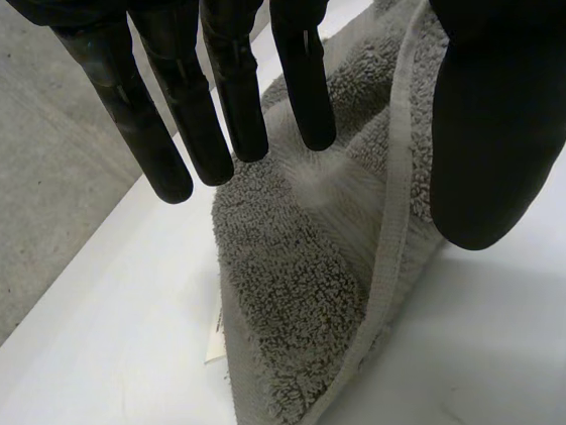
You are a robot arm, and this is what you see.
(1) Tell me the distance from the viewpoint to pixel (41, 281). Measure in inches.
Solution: Somewhere near 19.5 inches.
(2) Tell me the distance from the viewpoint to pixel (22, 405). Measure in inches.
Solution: Somewhere near 12.9 inches.
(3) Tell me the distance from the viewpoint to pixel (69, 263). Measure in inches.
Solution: Somewhere near 20.2 inches.
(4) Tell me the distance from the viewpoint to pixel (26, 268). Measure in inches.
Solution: Somewhere near 19.2 inches.
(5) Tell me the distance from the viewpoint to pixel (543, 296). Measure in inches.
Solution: Somewhere near 6.8 inches.
